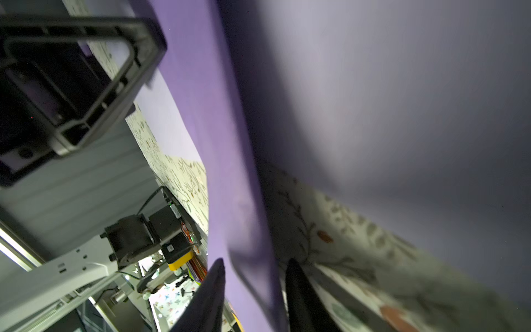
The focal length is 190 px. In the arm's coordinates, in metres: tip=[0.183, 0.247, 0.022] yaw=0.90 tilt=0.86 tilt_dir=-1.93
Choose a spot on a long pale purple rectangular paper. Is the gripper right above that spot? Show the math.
Long pale purple rectangular paper: pixel (235, 241)
Going straight down, the gripper lands at: (258, 269)
Error right in the image ≈ -0.016 m
Error up in the image ≈ 0.006 m
Image right, in the arm's axes = (cos(yaw), sin(yaw)) = (cos(0.90), sin(0.90)) = (0.622, 0.783)
Image up, in the arm's axes = (-sin(yaw), cos(yaw)) = (-0.783, 0.622)
Move = error right × image right + error up × image up = -0.016 × (0.622, 0.783) + 0.006 × (-0.783, 0.622) = (-0.015, -0.009) m
Goal = tip + move = (0.183, 0.247) + (-0.015, -0.009) = (0.168, 0.238) m
Distance to move = √((-0.015)² + (-0.009)²) = 0.017 m
Lined up (within 0.02 m)? 0.017 < 0.02, so yes
